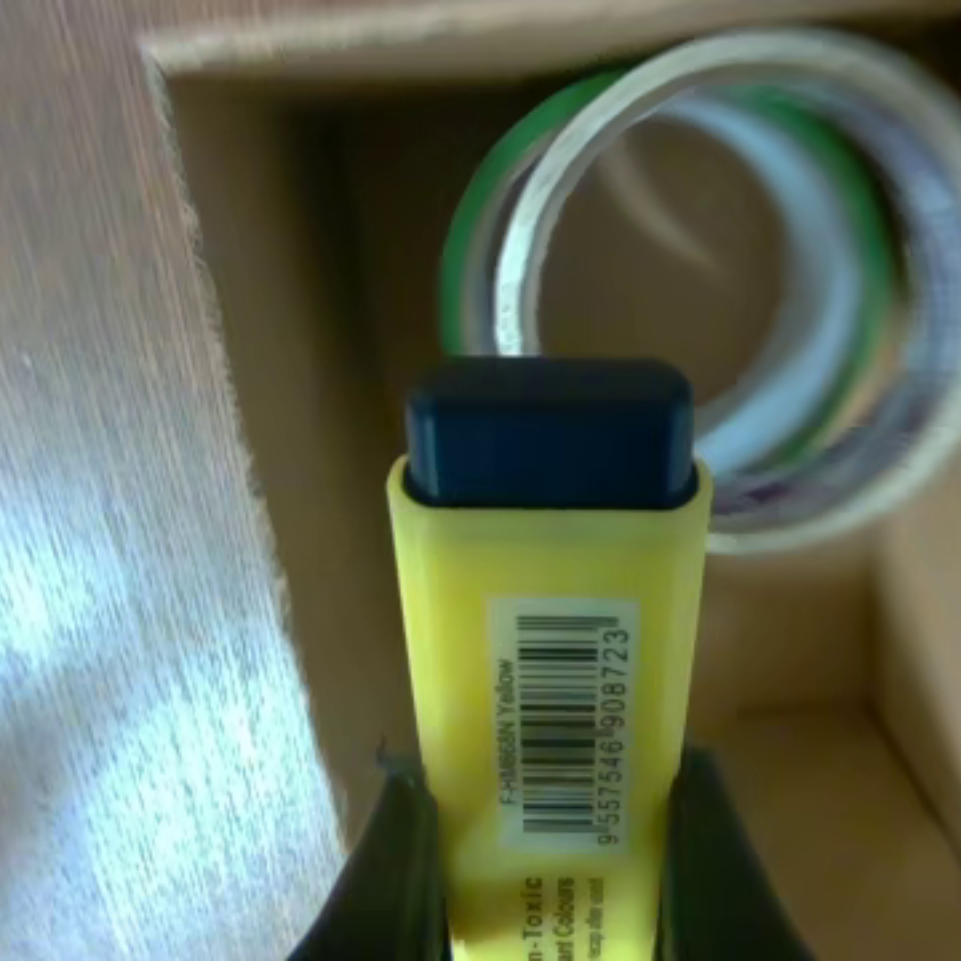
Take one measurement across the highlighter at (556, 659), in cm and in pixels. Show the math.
True size: about 2.3 cm
Opposite edges: (409, 659), (690, 659)
Apparent size = 690 - 409 = 281 px
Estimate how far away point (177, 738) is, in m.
0.273
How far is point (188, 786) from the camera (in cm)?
28.0
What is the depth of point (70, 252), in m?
0.222
